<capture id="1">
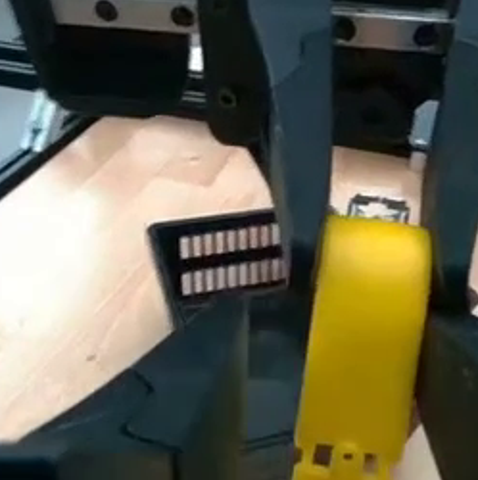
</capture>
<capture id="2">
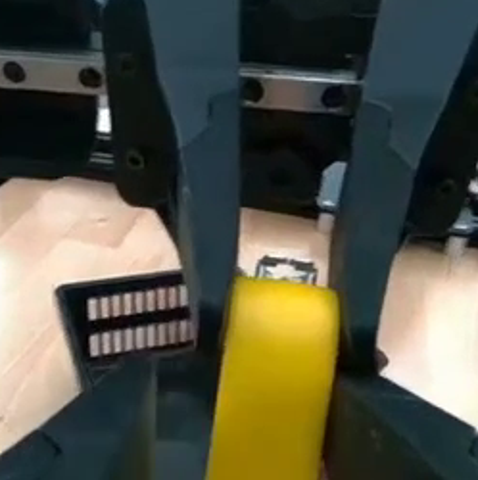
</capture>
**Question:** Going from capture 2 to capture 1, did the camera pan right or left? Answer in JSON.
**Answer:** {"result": "left"}

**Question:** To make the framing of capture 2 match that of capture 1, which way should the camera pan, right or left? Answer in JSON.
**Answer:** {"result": "left"}

